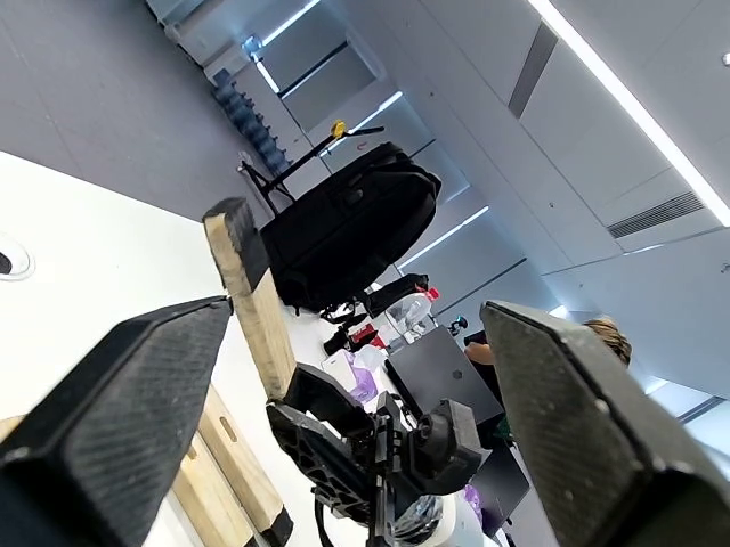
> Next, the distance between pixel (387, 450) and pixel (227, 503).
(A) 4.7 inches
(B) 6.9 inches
(B) 6.9 inches
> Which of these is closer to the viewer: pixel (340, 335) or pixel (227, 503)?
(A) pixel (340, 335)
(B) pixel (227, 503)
(B) pixel (227, 503)
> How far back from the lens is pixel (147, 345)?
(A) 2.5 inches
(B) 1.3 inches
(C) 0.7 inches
(A) 2.5 inches
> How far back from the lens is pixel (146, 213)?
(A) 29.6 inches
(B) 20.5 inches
(B) 20.5 inches
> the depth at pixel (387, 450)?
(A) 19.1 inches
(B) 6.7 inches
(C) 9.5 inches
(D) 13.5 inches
(C) 9.5 inches
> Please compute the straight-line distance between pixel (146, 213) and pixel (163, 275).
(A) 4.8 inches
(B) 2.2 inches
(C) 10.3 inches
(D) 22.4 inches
(A) 4.8 inches
